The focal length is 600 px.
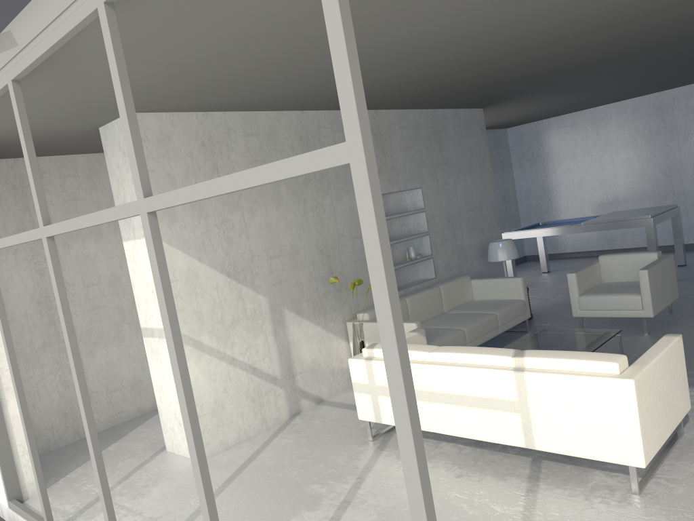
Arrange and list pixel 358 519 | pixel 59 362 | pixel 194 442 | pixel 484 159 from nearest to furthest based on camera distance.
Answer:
1. pixel 194 442
2. pixel 358 519
3. pixel 59 362
4. pixel 484 159

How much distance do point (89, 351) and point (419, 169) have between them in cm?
371

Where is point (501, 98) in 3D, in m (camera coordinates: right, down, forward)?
(1.73, -1.82, 6.73)

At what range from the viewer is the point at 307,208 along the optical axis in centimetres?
522

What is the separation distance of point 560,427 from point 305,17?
2.39 m

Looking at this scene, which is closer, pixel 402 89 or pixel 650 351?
pixel 650 351

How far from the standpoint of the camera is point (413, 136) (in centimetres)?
635

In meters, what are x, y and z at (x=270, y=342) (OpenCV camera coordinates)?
(-0.62, 0.66, 4.84)

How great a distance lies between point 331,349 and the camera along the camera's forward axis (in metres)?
5.32

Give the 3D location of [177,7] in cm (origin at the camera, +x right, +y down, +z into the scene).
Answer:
(-66, -99, 235)

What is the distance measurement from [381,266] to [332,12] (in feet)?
1.89

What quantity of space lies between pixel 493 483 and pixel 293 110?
3.38 meters

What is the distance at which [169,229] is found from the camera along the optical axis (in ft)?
14.0

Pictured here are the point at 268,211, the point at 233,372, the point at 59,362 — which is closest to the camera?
the point at 233,372

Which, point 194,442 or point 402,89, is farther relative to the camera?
point 402,89

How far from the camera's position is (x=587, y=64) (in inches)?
214

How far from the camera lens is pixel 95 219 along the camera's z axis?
2.35 meters

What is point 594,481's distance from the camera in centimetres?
312

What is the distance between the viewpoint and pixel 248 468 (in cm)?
405

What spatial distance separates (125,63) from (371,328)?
3.55 m

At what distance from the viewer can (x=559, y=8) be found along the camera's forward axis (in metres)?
3.37

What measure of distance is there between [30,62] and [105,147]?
6.54 ft

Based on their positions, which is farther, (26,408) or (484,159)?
(484,159)
